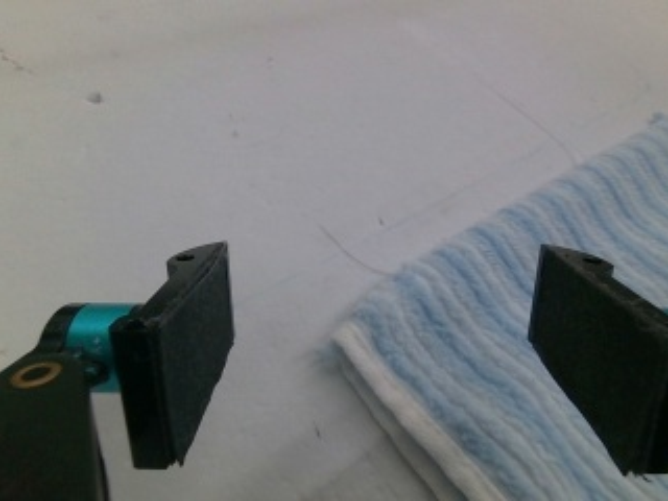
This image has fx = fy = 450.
Between the towel @ (479,314) and the point at (485,182), the one closer to the camera is the towel @ (479,314).
Relative to the point at (483,389), the point at (374,65) is further back by 11 cm.
The depth of the point at (120,326) is 7 cm.
